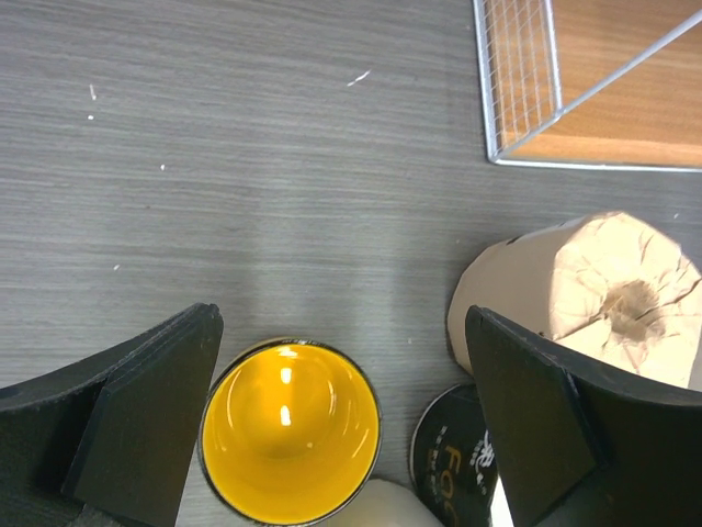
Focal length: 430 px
[request] What's the camera's distance to the beige roll at <591, 295>? No need to be exact. Say it as you would aloud.
[reply] Twenty-two centimetres
[request] Between the beige roll at <591, 295> and the yellow cup at <289, 428>, what's the distance? No need to be exact. Say it as you would aloud.
[reply] Nineteen centimetres
[request] Work out how far the yellow cup at <289, 428> is from the camera's viewpoint. No need to be exact. Say it as you would aloud.
[reply] Twenty-eight centimetres
[request] What's the 3D distance the spot at <208, 436> to the spot at <612, 269>? No need to be exact. Say it as you would aloud.
[reply] Twenty-two centimetres
[request] Which one is farther, camera-wise: the spot at <633, 97> or the spot at <385, 146>?
[reply] The spot at <633, 97>
[request] How far is it from the spot at <420, 321> over to the spot at <76, 264>? No need to be exact. Say it as you would aloud.
[reply] Twenty-three centimetres
[request] 70 centimetres: is the spot at <420, 321> farther than that from the camera? Answer yes or no.
[reply] No
[request] Depth check: which is nearer the camera, the spot at <208, 436> or the spot at <298, 59>?
[reply] The spot at <208, 436>
